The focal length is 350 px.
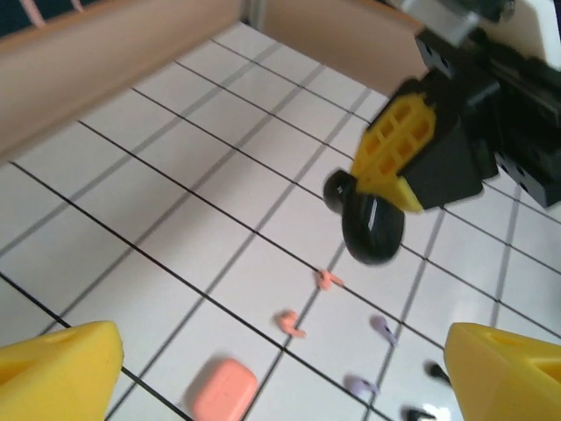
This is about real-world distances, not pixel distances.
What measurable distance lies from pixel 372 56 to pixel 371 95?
100 millimetres

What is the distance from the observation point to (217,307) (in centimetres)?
36.9

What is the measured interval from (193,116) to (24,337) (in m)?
0.349

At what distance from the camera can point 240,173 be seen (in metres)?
0.478

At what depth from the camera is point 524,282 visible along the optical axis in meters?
0.456

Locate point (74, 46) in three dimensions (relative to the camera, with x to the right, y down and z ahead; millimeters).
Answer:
(-271, -220, 454)

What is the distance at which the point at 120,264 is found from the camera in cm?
37.6

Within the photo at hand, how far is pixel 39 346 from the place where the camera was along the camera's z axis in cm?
7.2

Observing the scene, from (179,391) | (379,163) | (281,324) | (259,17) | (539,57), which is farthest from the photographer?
(259,17)

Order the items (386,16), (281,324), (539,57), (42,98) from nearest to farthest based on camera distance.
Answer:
1. (539,57)
2. (281,324)
3. (42,98)
4. (386,16)

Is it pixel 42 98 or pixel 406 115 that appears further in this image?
pixel 42 98

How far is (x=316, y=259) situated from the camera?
1.387ft

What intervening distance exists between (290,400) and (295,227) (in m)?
0.197

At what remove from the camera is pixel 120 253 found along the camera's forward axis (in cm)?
38.3

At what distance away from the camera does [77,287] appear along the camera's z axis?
0.355m

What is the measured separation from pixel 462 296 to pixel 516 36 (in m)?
0.356

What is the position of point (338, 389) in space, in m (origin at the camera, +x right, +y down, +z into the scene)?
(0.060, 0.176, 0.343)

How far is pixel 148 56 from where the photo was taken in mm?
571

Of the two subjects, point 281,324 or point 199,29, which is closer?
point 281,324

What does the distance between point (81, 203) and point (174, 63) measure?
12.12 inches

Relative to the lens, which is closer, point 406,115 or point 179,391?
point 406,115

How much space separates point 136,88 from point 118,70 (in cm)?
3.8

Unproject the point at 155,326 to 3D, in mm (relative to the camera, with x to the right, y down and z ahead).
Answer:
(-124, 115, 347)
